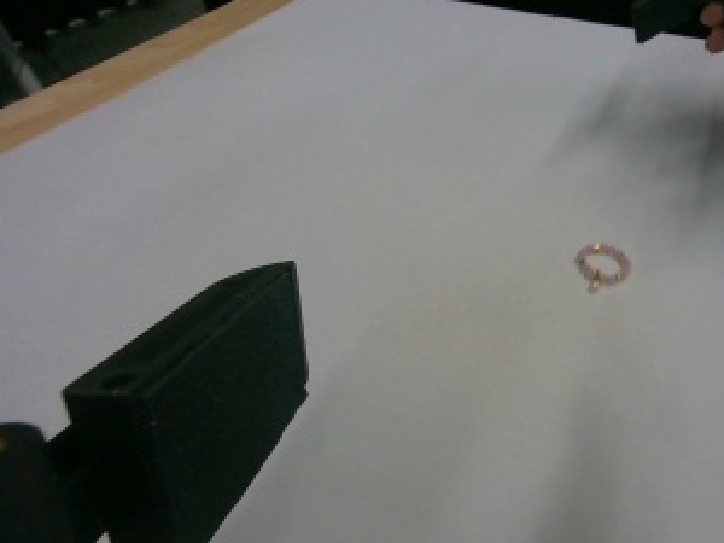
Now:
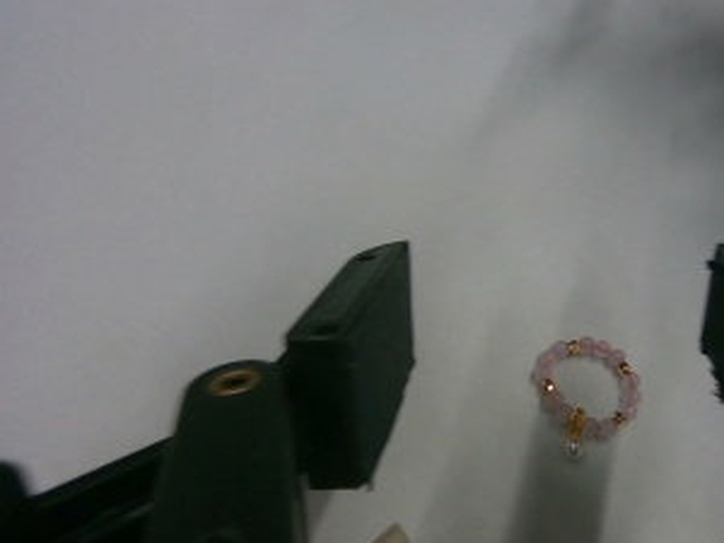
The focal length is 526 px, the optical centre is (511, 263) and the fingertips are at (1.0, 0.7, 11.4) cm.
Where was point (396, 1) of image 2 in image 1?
[499, 98]
